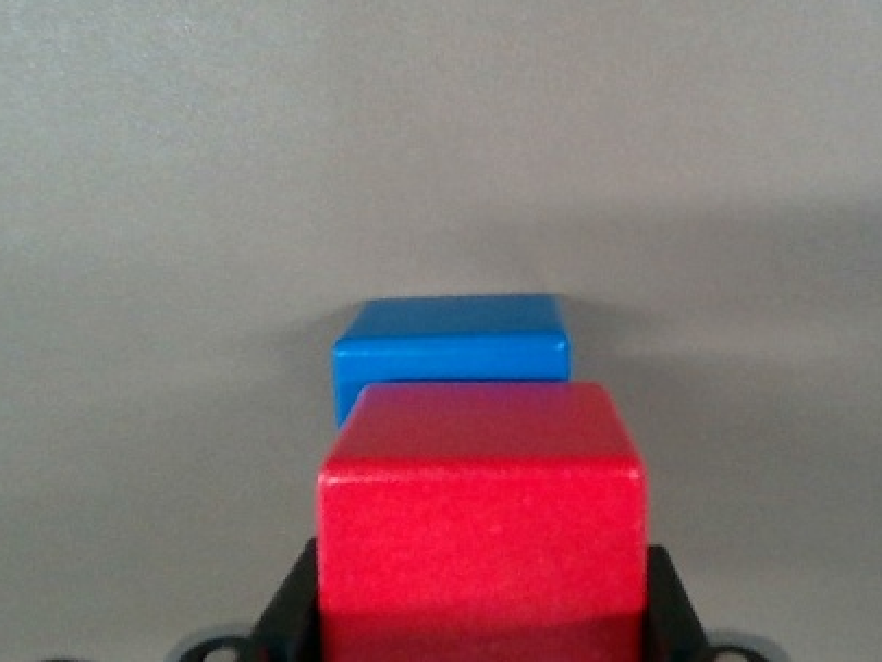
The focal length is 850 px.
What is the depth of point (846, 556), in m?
0.239
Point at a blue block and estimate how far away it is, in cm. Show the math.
Position in the image: (506, 334)
Edge pixels: (334, 367), (561, 322)
Size in the image = √((561 - 334)² + (367 - 322)²) = 231 px
Physical size ≈ 5.0 cm
Distance = focal length × physical size / size in the image = 850 × 5.0 / 231 = 18.4 cm
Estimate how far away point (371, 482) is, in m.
0.132
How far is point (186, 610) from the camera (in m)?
0.231
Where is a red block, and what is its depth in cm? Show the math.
Position in the image: (482, 506)
Edge pixels: (321, 573), (643, 573)
Size in the image = 643 - 321 = 322 px
Physical size ≈ 5.1 cm
Distance = focal length × physical size / size in the image = 850 × 5.1 / 322 = 13.5 cm
